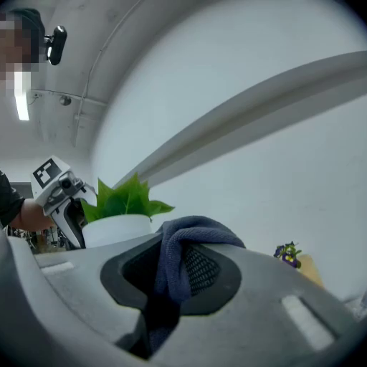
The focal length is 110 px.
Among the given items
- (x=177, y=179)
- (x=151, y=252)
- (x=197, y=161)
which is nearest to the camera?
(x=151, y=252)

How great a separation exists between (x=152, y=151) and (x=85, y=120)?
212.5 cm

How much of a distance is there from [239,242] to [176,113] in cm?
61.0

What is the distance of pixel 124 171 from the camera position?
877 mm

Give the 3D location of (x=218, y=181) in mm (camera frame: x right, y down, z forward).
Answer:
(186, -9, 566)

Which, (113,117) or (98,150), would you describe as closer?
(113,117)

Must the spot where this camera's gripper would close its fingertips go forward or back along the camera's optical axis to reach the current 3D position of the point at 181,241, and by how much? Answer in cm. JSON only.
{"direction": "back", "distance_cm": 1.9}

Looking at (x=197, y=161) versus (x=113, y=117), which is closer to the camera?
(x=197, y=161)

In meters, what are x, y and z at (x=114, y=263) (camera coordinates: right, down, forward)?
(-0.039, 0.047, 0.047)

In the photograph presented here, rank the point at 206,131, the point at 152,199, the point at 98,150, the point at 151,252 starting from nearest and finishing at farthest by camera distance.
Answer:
the point at 151,252, the point at 206,131, the point at 152,199, the point at 98,150

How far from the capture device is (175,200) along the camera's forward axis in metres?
0.75

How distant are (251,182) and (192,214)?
1.259ft

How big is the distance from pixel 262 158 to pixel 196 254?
0.53m

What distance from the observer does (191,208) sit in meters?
0.67

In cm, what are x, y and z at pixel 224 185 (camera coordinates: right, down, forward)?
(21.5, 1.0, 54.6)

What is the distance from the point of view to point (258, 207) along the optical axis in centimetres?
45.0

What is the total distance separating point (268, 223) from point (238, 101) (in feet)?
1.83

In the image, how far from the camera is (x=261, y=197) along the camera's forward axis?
443mm

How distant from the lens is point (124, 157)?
87.2 cm

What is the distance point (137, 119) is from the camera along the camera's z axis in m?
0.74

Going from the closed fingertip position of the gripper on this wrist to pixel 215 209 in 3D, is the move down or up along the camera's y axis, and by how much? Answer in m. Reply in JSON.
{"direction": "down", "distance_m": 0.093}

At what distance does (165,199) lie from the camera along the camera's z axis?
31.86 inches

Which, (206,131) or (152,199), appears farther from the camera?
(152,199)

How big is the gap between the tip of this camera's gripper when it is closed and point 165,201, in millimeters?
719

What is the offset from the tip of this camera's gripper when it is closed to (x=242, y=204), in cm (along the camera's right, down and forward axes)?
(30.2, 5.3, 39.0)

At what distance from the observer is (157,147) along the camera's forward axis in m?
0.60

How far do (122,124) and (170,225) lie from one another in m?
1.20
